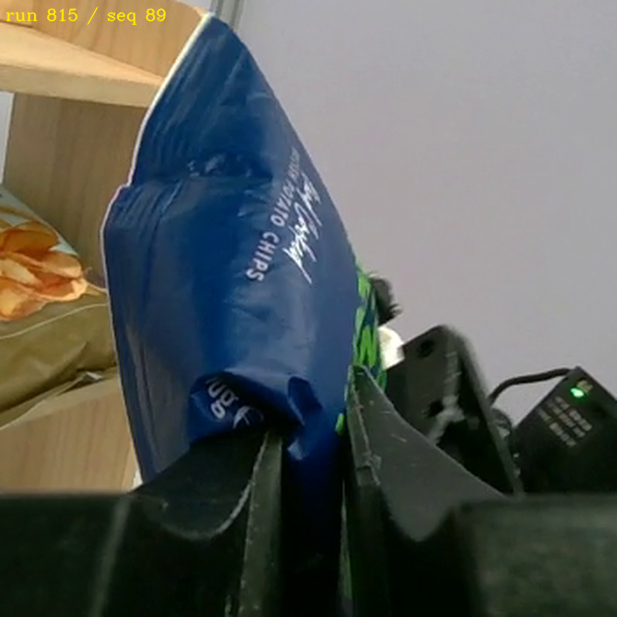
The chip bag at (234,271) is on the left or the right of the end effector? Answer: left
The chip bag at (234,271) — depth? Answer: 11.4 cm
